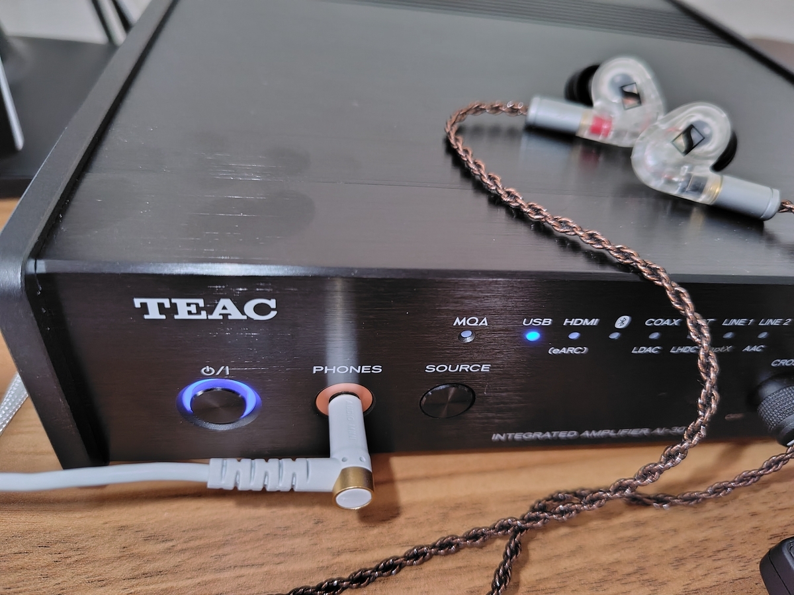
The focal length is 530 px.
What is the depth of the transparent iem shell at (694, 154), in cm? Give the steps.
Edges: (631, 152), (780, 194)
Actual size: about 3.4 cm
Size in pixels = sqrt((780 - 631)^2 + (194 - 152)^2) = 155 px
Distance = focal length * actual size / size in pixels = 530 * 3.4 / 155 = 11.6 cm
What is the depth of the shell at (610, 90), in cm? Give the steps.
Edges: (526, 123), (646, 64)
Actual size: about 3.3 cm
Size in pixels = sqrt((646 - 526)^2 + (123 - 64)^2) = 134 px
Distance = focal length * actual size / size in pixels = 530 * 3.3 / 134 = 13.1 cm
